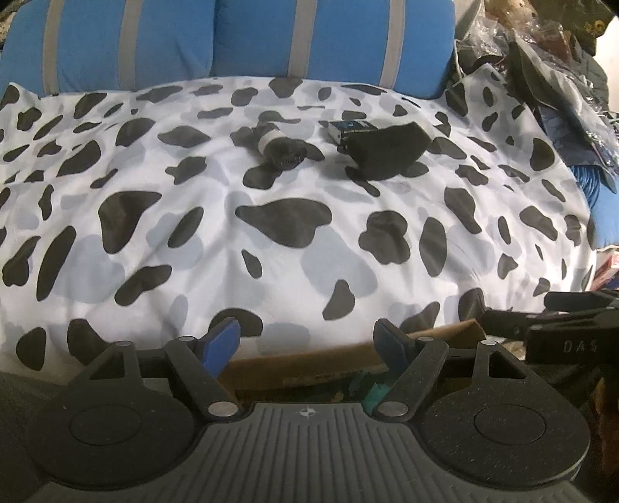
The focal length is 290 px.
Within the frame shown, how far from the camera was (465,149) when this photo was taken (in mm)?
500

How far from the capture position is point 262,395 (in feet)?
0.88

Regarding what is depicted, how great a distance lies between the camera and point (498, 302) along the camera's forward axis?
330 millimetres

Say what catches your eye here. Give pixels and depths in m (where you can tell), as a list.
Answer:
- white band (269, 139)
- folded black cloth (387, 155): 0.357 m
- cow-print bed cover (271, 271): 0.269 m
- small dark blue box (348, 128)

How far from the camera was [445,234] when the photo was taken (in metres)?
0.34

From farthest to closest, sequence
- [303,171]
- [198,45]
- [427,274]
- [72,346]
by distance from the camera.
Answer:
[198,45] → [303,171] → [427,274] → [72,346]

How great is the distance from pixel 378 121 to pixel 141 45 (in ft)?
1.74

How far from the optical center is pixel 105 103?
44.4 cm

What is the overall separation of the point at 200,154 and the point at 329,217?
0.658 feet

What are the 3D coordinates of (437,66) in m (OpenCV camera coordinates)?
(0.335, -0.491, 0.562)

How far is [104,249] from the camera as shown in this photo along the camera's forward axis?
248mm

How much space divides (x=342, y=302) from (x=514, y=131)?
583mm

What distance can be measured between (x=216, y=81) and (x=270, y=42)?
0.15 m

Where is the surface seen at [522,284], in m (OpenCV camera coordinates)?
(0.317, 0.040, 0.335)

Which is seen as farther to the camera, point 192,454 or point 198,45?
point 198,45

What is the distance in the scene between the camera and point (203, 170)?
0.33m

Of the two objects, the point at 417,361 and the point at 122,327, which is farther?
the point at 122,327

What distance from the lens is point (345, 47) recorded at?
1.687 ft
